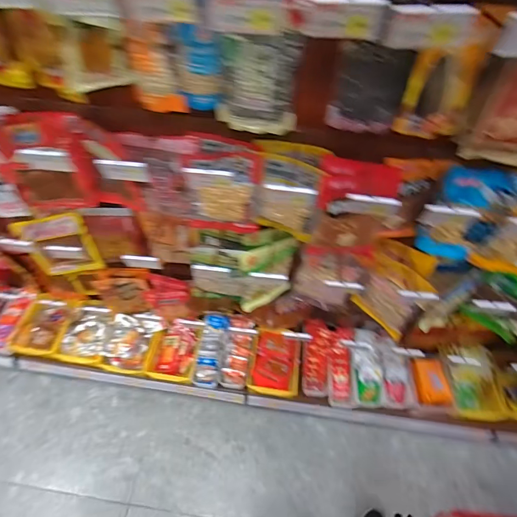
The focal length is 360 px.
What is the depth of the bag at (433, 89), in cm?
63.1
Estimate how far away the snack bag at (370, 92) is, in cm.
65.1
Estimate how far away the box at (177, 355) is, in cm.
139.0
